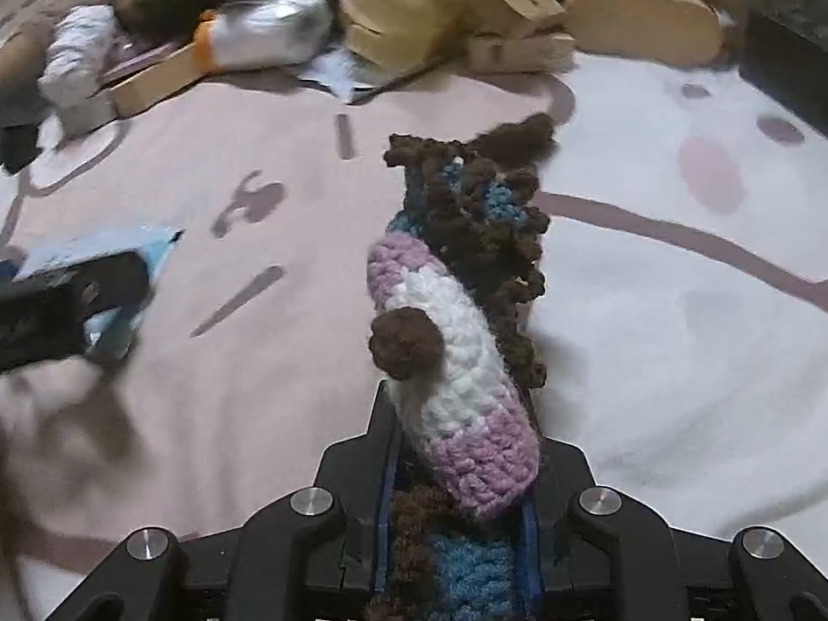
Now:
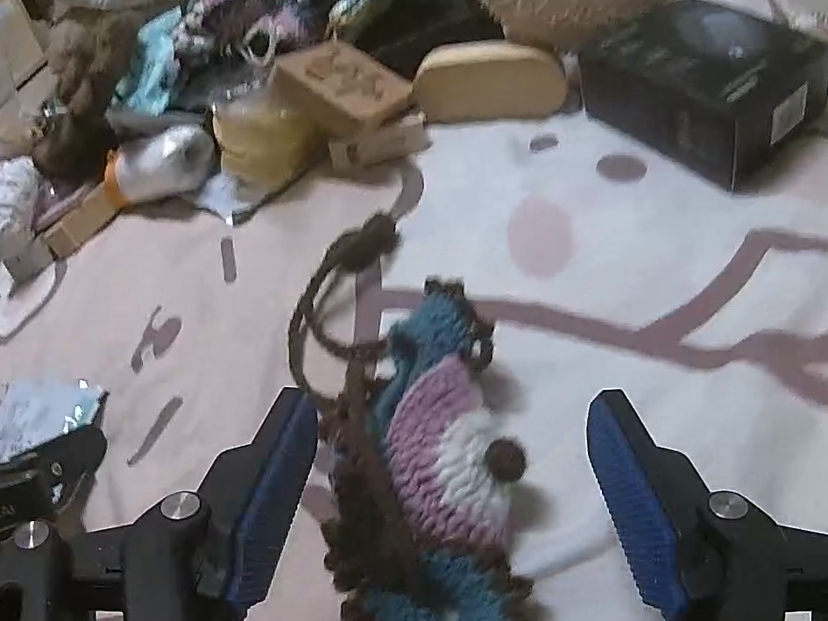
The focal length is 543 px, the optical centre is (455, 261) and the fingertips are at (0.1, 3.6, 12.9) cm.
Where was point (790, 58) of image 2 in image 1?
out of view
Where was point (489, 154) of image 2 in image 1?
[644, 87]
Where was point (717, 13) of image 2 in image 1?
out of view
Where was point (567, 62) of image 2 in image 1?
[721, 21]
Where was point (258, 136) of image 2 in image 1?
[397, 14]
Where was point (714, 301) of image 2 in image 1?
out of view
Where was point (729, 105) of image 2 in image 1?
out of view
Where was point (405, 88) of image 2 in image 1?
[557, 5]
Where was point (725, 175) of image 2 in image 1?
out of view
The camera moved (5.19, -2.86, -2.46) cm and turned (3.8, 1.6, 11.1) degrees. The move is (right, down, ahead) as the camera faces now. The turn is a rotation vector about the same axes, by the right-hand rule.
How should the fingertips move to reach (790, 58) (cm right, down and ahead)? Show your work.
Same point in image 1: out of view, so can't triangulate
Depth by eye ≈ 20.5 cm
Right of the camera ≈ 15.7 cm
Down from the camera ≈ -9.5 cm
Offset = (right, down, depth) − fingertips = (15.7, -9.5, 20.5) − (0.1, 3.6, 12.9) = (15.6, -13.1, 7.6) cm
If I closed now, would that point be between the fingertips? no
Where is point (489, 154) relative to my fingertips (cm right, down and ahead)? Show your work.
Same point in image 1: (644, 87)
Lens distortion: too large to triangulate
Depth by eye ≈ 28.2 cm
Right of the camera = (x − centre x) × depth / focal length = (489 − 455) × 28.2 / 543 = 1.8 cm
Down from the camera = (y − centre y) × depth / focal length = (154 − 261) × 28.2 / 543 = -5.6 cm
Offset = (right, down, depth) − fingertips = (1.8, -5.6, 28.2) − (0.1, 3.6, 12.9) = (1.7, -9.2, 15.3) cm
If I closed now, would that point be between the fingertips? no
